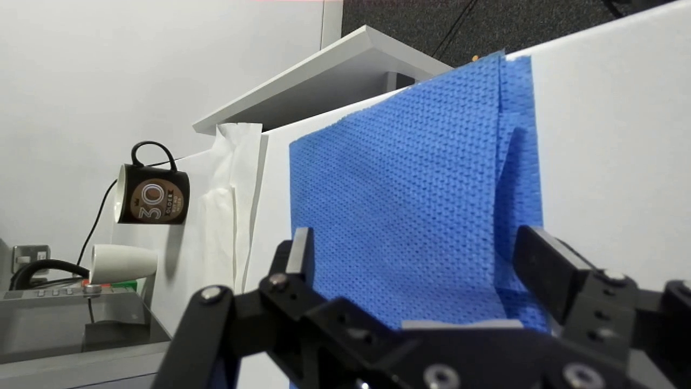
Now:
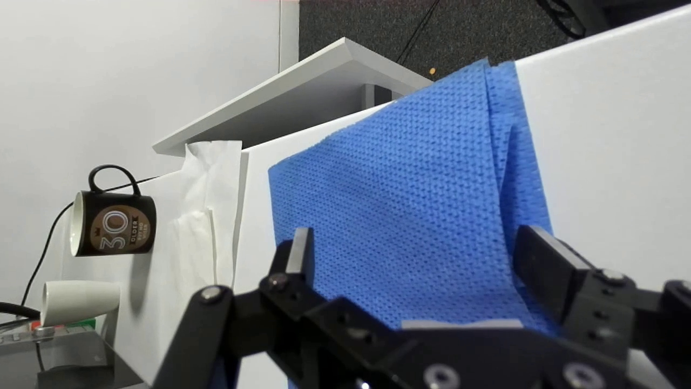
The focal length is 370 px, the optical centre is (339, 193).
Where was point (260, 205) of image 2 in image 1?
[275, 185]
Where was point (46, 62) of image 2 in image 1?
[104, 42]
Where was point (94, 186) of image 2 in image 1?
[135, 160]
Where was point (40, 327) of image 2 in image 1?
[88, 285]
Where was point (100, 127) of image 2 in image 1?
[149, 105]
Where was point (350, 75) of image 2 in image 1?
[372, 63]
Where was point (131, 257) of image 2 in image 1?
[168, 227]
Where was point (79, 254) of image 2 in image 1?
[120, 221]
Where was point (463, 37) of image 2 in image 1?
[510, 23]
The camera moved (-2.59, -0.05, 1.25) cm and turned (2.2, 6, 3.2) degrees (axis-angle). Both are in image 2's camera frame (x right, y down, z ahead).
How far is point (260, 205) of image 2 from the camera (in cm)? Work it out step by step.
Match in image 1: (275, 185)
Lens distortion: small
Without the rotation = (275, 185) rotated by (-2.2, -6, -3.2) degrees = (234, 204)
Parallax in x = 234 - 260 = -26 px
Pixels from centre = 234 - 339 = -105 px
Depth = (focal length · move right - pixels from centre · move ahead) / parallax = (370 · (-2.59) - (-105) · 1.25) / (-26) = (-958.3 - (-131.25)) / (-26) = -827.05 / (-26) = 31.8 cm
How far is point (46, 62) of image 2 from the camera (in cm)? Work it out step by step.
Match in image 1: (104, 42)
Lens distortion: small
Without the rotation = (104, 42) rotated by (-2.2, -6, -3.2) degrees = (41, 63)
Parallax in x = 41 - 46 = -5 px, too small to triangulate
Estimated depth ≈ 117.3 cm
